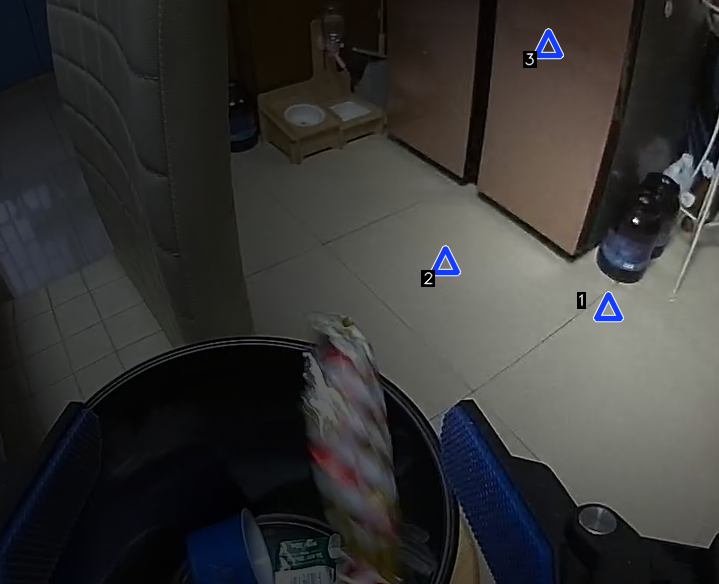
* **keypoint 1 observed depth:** 1.3 m
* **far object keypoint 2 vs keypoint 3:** Keypoint 2
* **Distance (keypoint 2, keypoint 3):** 0.6 m
